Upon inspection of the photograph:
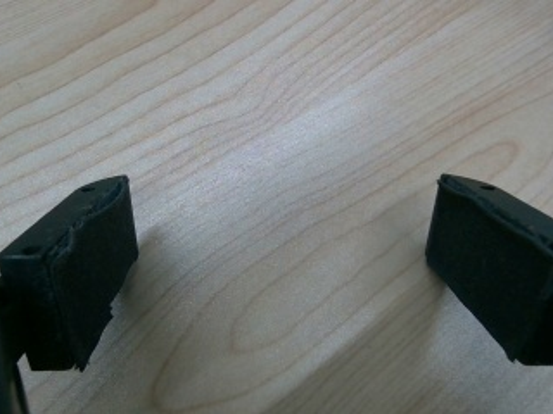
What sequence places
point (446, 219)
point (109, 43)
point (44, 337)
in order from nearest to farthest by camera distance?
point (44, 337) → point (446, 219) → point (109, 43)

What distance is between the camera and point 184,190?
107mm

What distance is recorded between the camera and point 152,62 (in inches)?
4.96

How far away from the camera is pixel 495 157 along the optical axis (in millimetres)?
118

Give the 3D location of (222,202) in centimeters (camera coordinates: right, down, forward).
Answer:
(-1.6, -0.1, 10.6)

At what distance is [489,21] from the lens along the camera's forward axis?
0.469 ft

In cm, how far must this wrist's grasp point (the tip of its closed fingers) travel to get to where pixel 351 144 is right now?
2.9

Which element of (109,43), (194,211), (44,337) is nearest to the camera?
(44,337)

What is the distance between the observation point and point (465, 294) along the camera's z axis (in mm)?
80

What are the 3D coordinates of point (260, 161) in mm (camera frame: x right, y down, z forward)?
(-5, -14, 113)

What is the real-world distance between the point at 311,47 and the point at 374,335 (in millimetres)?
97

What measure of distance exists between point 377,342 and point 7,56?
14.9 centimetres

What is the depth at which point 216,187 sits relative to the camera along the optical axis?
0.108 meters

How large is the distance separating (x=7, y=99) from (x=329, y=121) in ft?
0.342

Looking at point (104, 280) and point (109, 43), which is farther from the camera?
point (109, 43)

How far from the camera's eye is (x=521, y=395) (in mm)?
91

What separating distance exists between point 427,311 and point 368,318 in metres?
0.015

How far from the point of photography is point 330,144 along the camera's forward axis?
0.383 ft

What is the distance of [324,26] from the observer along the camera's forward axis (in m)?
0.137

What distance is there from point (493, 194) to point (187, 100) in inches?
3.55

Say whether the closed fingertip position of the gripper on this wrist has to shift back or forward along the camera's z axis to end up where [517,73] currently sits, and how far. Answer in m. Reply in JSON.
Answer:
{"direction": "forward", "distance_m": 0.021}

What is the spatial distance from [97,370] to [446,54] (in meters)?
0.147

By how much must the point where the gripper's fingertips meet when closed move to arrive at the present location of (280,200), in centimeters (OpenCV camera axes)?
(-0.3, -0.4, -0.4)

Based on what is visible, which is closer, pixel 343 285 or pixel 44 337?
pixel 44 337

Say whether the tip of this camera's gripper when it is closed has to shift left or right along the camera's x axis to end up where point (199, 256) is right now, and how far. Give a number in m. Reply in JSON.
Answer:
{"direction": "left", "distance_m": 0.025}

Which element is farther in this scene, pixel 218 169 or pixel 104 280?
pixel 218 169

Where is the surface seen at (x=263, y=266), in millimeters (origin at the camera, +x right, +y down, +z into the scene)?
(-4, 16, 100)
